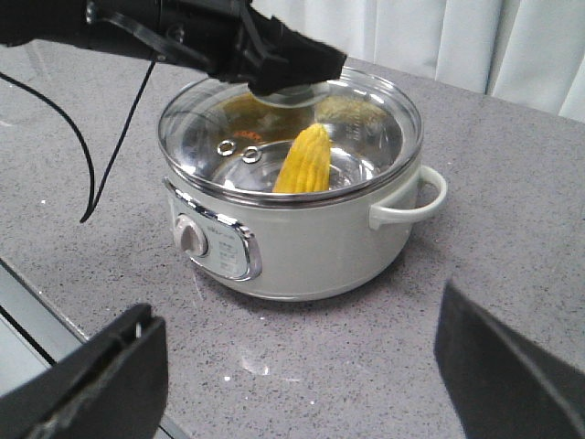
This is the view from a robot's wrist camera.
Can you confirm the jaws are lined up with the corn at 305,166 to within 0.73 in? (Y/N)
N

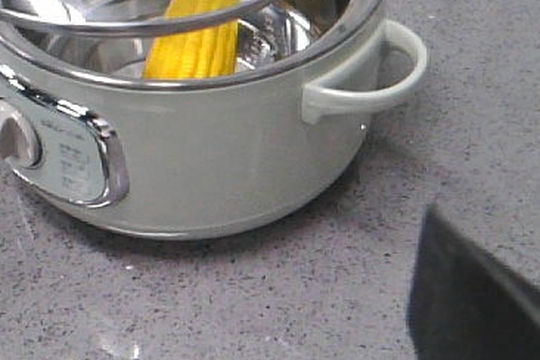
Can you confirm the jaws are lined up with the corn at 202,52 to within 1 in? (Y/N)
N

